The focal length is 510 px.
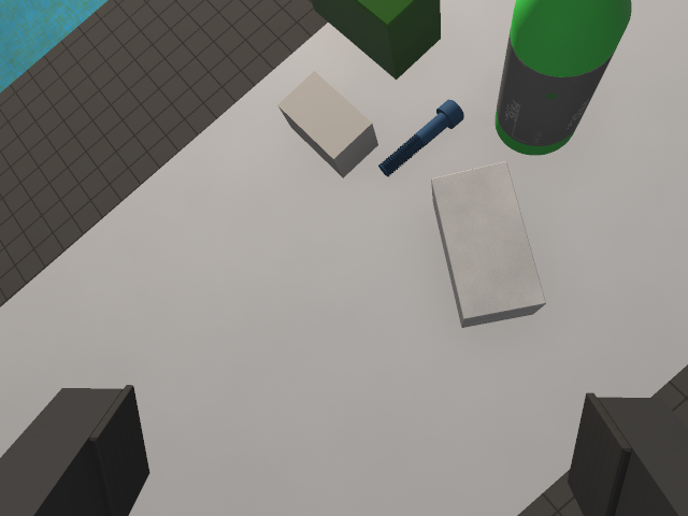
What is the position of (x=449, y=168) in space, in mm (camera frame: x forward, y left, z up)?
(378, -78, 66)

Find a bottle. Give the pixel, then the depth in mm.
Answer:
(555, 69), 269 mm

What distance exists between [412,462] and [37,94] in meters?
0.456

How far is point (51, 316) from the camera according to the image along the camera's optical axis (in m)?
0.414

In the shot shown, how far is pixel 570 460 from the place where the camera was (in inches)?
12.52

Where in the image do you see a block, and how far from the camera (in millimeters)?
[486,245], 310 millimeters

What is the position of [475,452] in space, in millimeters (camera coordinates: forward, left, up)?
(330, -85, -125)

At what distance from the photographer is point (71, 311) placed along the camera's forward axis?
41.1 cm

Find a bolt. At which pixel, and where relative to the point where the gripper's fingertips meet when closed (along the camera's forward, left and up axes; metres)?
(424,135), offset (0.275, -0.056, 0.122)

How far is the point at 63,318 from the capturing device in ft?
1.349

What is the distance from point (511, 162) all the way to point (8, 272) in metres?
0.417

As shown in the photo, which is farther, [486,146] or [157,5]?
[157,5]

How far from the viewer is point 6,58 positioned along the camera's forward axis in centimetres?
150.8

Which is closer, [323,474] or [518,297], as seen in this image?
[518,297]

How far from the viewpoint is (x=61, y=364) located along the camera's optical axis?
402 mm

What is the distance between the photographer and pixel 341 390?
355 mm

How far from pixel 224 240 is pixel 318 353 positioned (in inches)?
4.60

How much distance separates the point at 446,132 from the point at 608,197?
12.2 cm

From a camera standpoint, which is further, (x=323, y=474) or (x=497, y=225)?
(x=323, y=474)

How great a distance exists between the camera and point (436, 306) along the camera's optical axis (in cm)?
35.6
